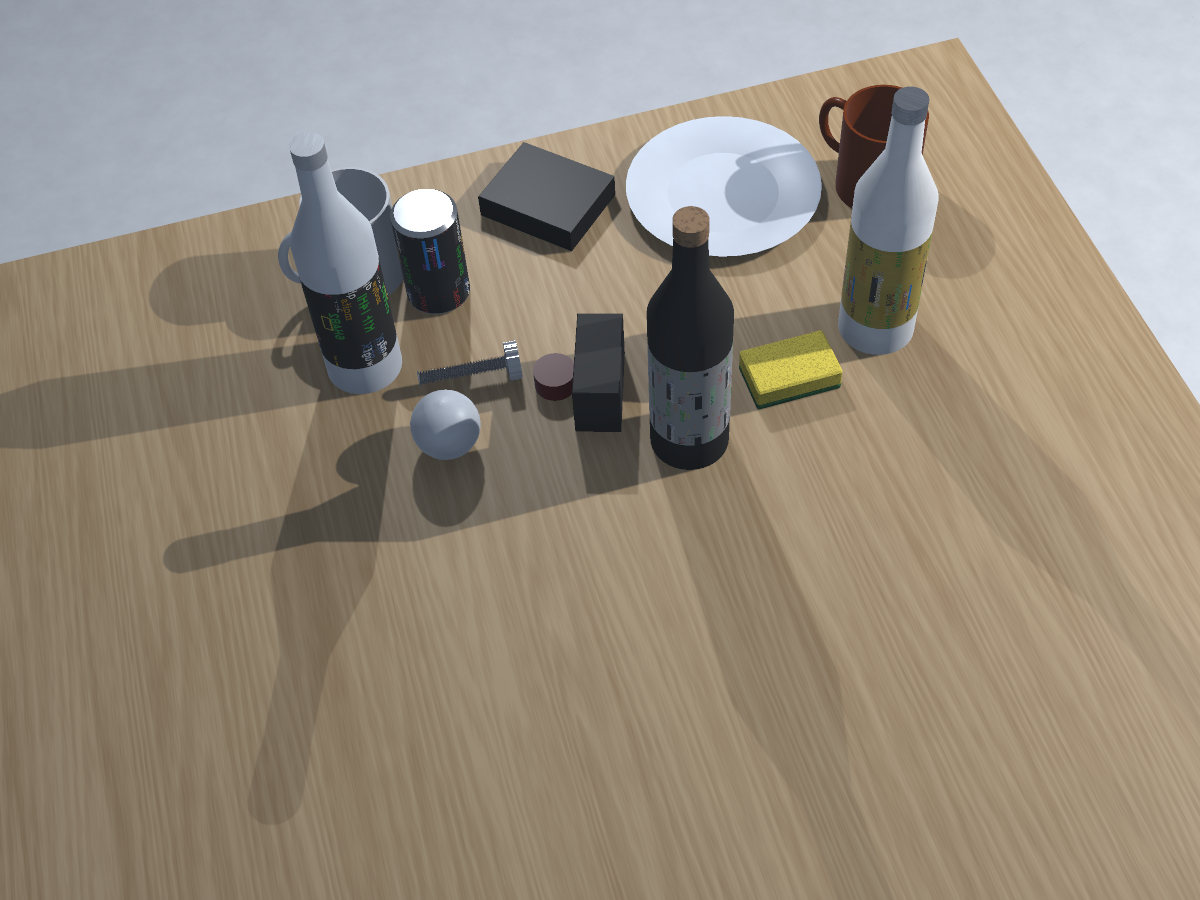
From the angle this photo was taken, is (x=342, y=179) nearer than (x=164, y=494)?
No

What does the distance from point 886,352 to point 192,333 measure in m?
0.71

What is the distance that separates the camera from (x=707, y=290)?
4.309 ft

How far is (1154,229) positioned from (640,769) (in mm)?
1607

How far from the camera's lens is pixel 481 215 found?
5.545 feet

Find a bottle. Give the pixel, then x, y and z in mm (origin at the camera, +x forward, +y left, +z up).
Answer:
(890, 236), at (1419, -264, 194)

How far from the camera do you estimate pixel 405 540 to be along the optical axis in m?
1.45

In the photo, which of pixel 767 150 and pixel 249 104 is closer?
pixel 767 150

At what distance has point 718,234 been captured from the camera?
165.3 cm

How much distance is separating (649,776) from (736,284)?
552 millimetres

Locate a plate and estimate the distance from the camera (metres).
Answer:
(726, 181), 1.700 metres

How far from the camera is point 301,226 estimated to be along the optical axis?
4.572 feet

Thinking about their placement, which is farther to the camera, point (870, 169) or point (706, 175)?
point (706, 175)

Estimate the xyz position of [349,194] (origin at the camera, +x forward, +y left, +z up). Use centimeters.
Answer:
(161.5, 25.9, 26.4)

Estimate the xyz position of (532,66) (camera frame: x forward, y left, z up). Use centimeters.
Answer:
(280.9, 12.1, 68.9)

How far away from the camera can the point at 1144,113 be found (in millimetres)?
2672

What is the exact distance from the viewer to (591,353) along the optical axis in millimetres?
1494

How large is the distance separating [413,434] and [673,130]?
1.634ft

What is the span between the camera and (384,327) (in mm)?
1503
